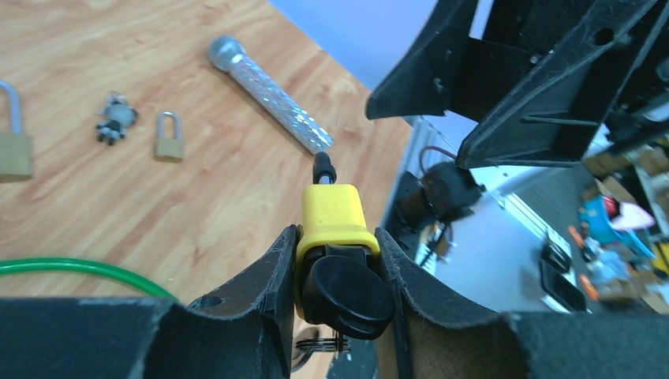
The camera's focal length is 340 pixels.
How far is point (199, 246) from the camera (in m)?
0.389
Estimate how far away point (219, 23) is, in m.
0.572
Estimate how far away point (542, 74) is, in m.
0.154
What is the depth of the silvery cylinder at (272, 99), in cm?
50.0
